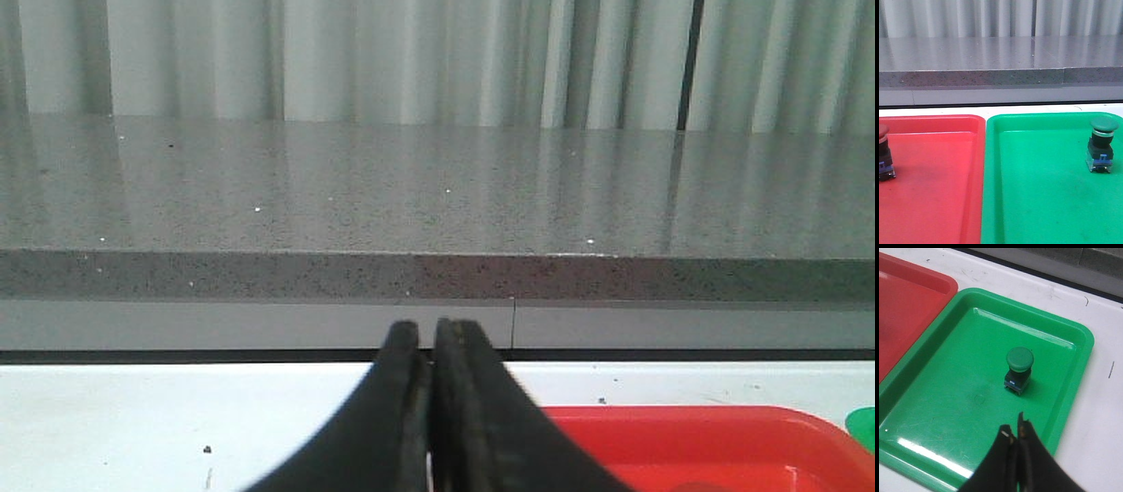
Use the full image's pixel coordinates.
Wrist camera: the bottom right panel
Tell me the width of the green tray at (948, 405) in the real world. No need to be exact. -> 257 mm wide.
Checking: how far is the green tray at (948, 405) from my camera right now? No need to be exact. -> Its depth is about 394 mm.
